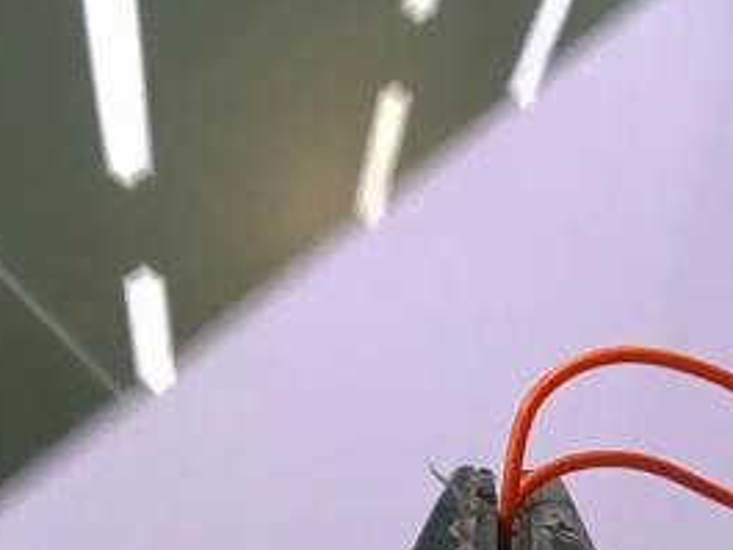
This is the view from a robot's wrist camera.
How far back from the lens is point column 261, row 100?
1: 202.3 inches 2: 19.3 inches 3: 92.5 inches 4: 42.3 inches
4
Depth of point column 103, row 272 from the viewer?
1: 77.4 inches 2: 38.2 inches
2
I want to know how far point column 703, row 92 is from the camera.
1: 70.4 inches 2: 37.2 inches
2
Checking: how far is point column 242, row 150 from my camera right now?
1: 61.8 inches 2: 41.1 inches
2
